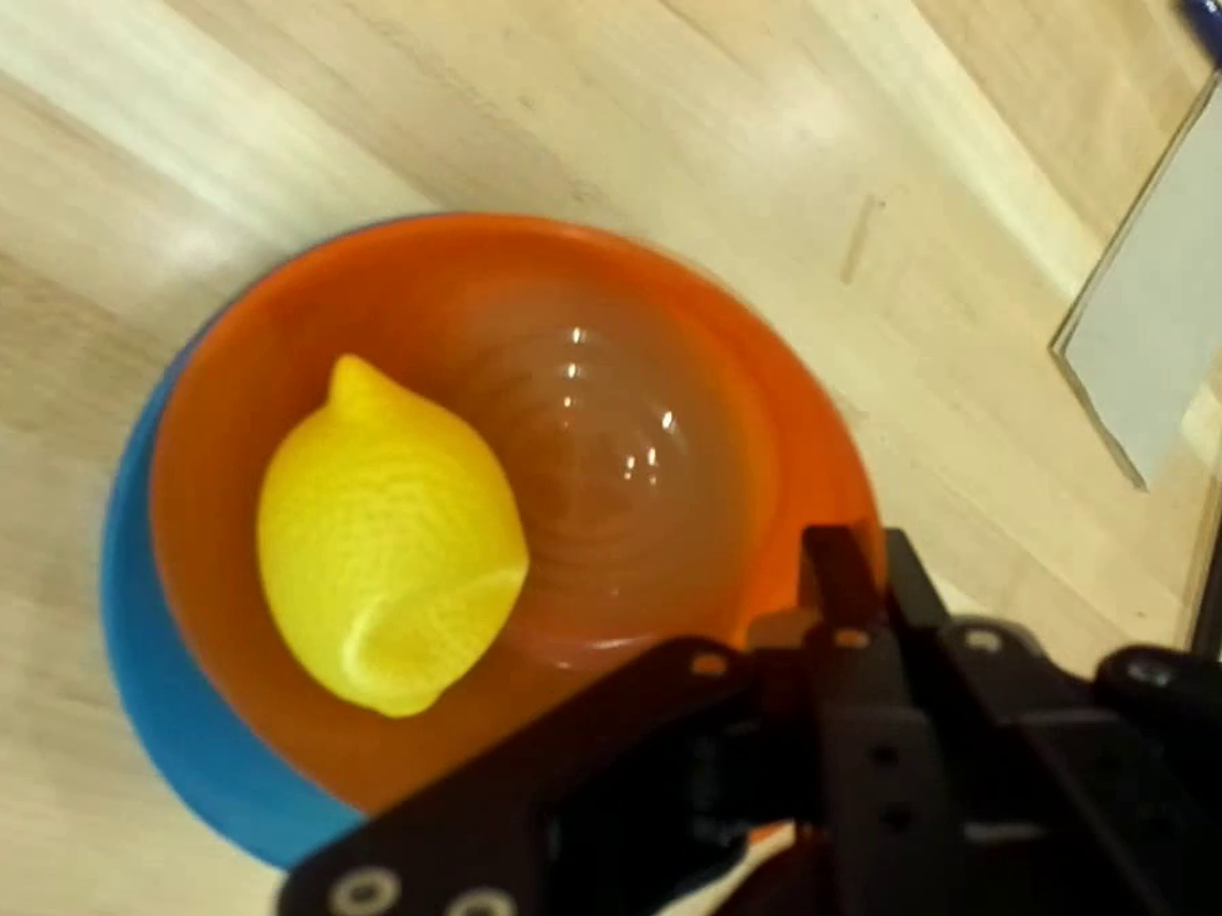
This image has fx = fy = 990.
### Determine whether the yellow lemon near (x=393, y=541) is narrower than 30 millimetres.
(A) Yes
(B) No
B

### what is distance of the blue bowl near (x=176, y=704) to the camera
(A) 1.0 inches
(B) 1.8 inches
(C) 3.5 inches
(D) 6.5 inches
D

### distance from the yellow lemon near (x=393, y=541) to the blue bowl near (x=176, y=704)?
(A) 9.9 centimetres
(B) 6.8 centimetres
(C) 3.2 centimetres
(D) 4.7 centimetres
D

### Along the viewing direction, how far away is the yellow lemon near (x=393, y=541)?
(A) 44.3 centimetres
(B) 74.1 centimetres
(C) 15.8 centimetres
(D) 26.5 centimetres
C

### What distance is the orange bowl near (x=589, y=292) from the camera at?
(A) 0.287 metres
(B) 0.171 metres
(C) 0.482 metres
B

